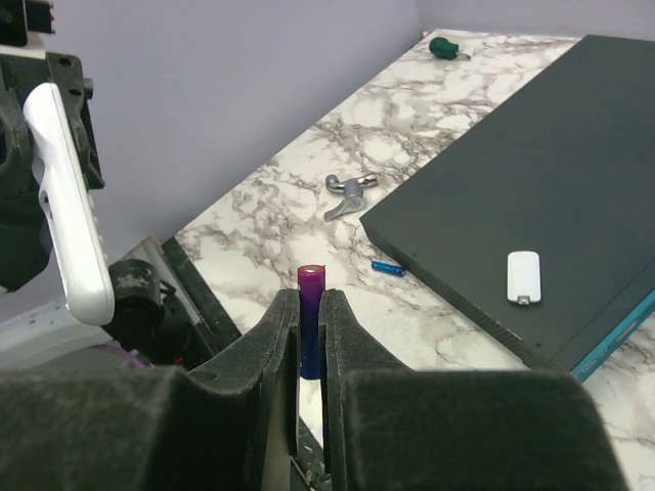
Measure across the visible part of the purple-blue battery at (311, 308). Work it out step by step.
Physical size ~ 4.1 cm
Opposite edges: (311, 265), (311, 380)
Apparent size = 380 - 265 = 115 px
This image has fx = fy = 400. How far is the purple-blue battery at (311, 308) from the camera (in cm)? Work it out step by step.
Distance from the camera = focal length * physical size / apparent size = 400 * 4.1 / 115 = 14.3 cm
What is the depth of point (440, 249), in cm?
43.3
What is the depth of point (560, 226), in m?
0.395
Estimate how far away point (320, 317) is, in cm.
11.4
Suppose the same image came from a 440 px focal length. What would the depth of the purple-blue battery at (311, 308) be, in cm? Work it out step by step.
Distance from the camera = focal length * physical size / apparent size = 440 * 4.1 / 115 = 15.7 cm
